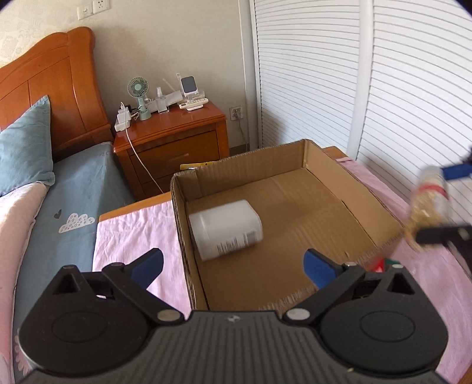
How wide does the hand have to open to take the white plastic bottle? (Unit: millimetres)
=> About 86 millimetres
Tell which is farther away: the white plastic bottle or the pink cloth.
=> The pink cloth
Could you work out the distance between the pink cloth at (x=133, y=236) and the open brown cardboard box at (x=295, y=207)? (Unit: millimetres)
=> About 270 millimetres
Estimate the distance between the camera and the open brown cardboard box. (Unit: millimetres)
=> About 336 millimetres
